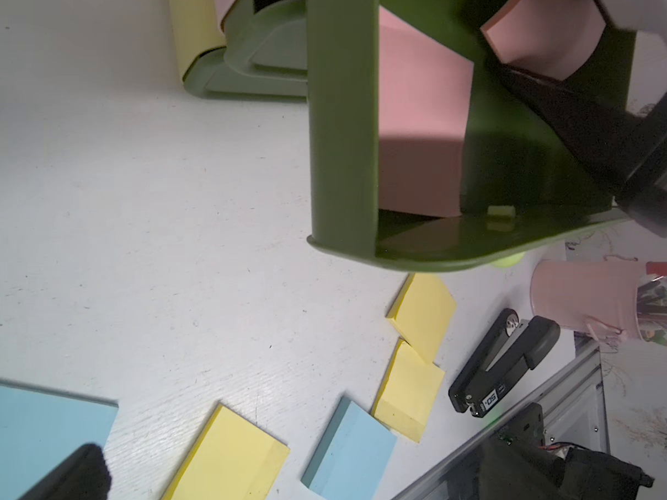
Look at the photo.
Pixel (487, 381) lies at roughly 17 inches from the camera.
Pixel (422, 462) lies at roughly 16 inches from the camera.
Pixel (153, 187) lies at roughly 10 inches from the camera.
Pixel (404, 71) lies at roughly 7 inches from the camera.
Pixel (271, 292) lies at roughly 12 inches from the camera.
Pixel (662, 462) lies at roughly 26 inches from the camera.
